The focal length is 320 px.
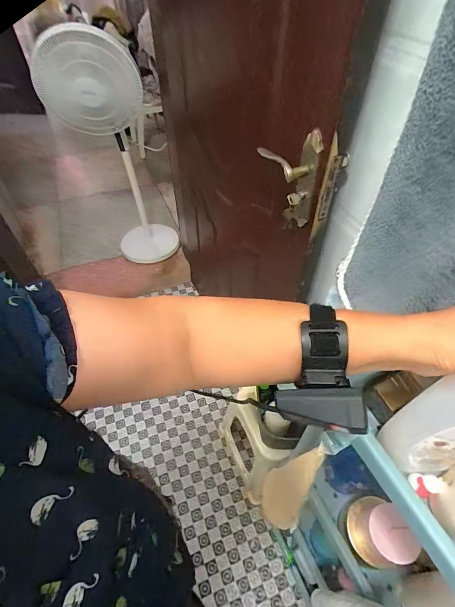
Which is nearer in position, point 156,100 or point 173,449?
point 173,449

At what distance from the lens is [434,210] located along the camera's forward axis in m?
0.321

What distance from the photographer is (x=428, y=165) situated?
0.317 metres

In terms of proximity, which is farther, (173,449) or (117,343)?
(173,449)

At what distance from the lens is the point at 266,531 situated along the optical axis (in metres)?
1.042

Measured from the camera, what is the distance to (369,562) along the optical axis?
0.496 meters

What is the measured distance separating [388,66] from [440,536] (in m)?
0.628

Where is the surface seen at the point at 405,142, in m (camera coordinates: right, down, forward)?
(0.193, -0.174, 0.344)

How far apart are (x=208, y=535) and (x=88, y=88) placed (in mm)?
1458

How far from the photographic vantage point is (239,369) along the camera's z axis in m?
0.262

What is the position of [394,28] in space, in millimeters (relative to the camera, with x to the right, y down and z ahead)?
(250, -411, 474)

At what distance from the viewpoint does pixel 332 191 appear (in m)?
0.601

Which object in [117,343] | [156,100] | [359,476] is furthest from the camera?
[156,100]

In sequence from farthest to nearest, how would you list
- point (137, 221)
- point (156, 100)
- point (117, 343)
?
point (156, 100) > point (137, 221) > point (117, 343)

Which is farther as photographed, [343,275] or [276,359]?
[343,275]

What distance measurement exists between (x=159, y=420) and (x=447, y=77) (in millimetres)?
505

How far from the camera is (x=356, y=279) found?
450 millimetres

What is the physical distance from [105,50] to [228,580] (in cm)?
145.5

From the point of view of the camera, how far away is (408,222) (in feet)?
1.163

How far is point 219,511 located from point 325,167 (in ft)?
1.842

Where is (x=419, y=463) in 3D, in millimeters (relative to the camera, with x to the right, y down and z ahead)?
(203, 168, 334)

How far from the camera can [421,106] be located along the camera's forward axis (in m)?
0.321

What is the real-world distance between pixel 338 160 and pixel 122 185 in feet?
7.115
